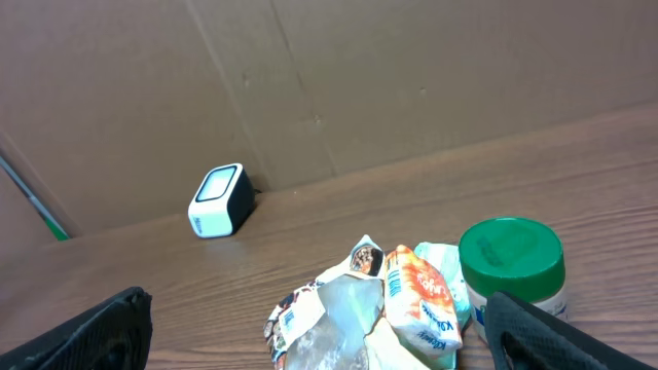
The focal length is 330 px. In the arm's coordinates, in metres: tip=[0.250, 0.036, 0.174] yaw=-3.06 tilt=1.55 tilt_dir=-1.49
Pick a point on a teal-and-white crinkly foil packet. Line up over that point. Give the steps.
Teal-and-white crinkly foil packet: at (439, 255)
Spot straight below the gripper: below the image
Error right in the image ≈ 0.060 m
Error up in the image ≈ 0.187 m
Image right, in the arm's axes = (cos(yaw), sin(yaw)) = (cos(-3.06), sin(-3.06)) = (-0.997, -0.082)
Image up, in the arm's axes = (-sin(yaw), cos(yaw)) = (0.082, -0.997)
Move = error right × image right + error up × image up = 0.060 × (-0.997, -0.082) + 0.187 × (0.082, -0.997) = (-0.044, -0.191) m
New position = tip + move = (0.250, 0.036) + (-0.044, -0.191) = (0.206, -0.155) m
Length of the move = √((-0.044)² + (-0.191)²) = 0.196 m
Lined up before the move (within 0.02 m)? 0.196 ≥ 0.02, so no
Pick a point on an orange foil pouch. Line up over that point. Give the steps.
Orange foil pouch: at (422, 317)
Spot straight below the gripper: below the image
Error right in the image ≈ 0.026 m
Error up in the image ≈ 0.103 m
Image right, in the arm's axes = (cos(yaw), sin(yaw)) = (cos(-3.06), sin(-3.06)) = (-0.997, -0.082)
Image up, in the arm's axes = (-sin(yaw), cos(yaw)) = (0.082, -0.997)
Move = error right × image right + error up × image up = 0.026 × (-0.997, -0.082) + 0.103 × (0.082, -0.997) = (-0.017, -0.105) m
New position = tip + move = (0.250, 0.036) + (-0.017, -0.105) = (0.233, -0.069) m
Length of the move = √((-0.017)² + (-0.105)²) = 0.106 m
Lined up before the move (within 0.02 m)? 0.106 ≥ 0.02, so no
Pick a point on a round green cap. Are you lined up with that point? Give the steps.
Round green cap: at (510, 247)
Spot straight below the gripper: below the image
Error right in the image ≈ 0.099 m
Error up in the image ≈ 0.120 m
Image right, in the arm's axes = (cos(yaw), sin(yaw)) = (cos(-3.06), sin(-3.06)) = (-0.997, -0.082)
Image up, in the arm's axes = (-sin(yaw), cos(yaw)) = (0.082, -0.997)
Move = error right × image right + error up × image up = 0.099 × (-0.997, -0.082) + 0.120 × (0.082, -0.997) = (-0.089, -0.128) m
New position = tip + move = (0.250, 0.036) + (-0.089, -0.128) = (0.161, -0.092) m
Length of the move = √((-0.089)² + (-0.128)²) = 0.156 m
Lined up (within 0.02 m)? 0.156 ≥ 0.02, so no
